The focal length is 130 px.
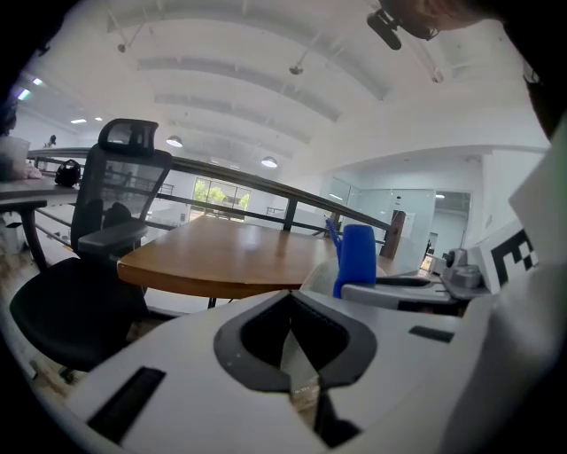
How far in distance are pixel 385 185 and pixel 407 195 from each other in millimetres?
687

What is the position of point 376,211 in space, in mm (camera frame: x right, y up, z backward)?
(2716, 431, -3552)

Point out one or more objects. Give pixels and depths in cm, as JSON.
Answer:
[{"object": "cloth", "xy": [356, 258], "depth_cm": 12.0}, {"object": "dark railing", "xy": [267, 182], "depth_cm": 78.6}]

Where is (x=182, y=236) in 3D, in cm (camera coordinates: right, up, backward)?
(-24.9, -2.5, -27.3)

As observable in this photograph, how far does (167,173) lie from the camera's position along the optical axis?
1.517ft

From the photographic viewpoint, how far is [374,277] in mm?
120

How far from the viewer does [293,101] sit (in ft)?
8.436

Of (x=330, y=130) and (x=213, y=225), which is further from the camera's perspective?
(x=330, y=130)

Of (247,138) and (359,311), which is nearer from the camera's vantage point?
(359,311)

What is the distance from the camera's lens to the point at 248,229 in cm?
58.3

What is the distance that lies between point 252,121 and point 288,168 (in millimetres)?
2331

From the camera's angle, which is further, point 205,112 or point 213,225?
point 205,112

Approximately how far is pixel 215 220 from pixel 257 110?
158.89 inches

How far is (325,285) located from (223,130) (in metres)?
5.505

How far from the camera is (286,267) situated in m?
0.263

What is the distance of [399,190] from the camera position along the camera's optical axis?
299.8 centimetres

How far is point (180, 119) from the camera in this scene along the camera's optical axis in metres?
2.975

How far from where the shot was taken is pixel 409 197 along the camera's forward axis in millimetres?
2715
